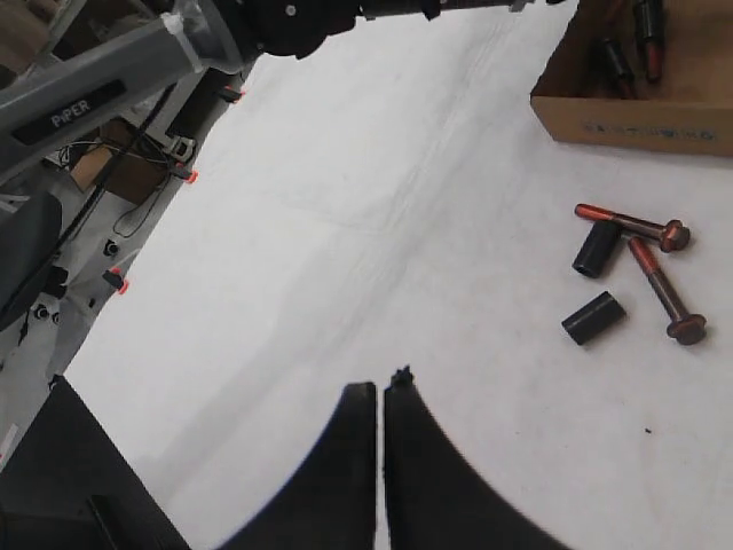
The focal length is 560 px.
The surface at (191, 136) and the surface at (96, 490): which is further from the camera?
surface at (191, 136)
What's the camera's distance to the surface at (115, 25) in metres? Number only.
2.943
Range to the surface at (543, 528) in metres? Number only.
0.318
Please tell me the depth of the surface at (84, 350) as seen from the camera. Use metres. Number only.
0.736
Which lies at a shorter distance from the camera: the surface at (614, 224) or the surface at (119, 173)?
surface at (614, 224)
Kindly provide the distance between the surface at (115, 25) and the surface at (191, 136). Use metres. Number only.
0.758
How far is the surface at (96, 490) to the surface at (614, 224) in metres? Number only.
0.560
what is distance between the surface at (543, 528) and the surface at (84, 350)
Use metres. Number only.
0.629
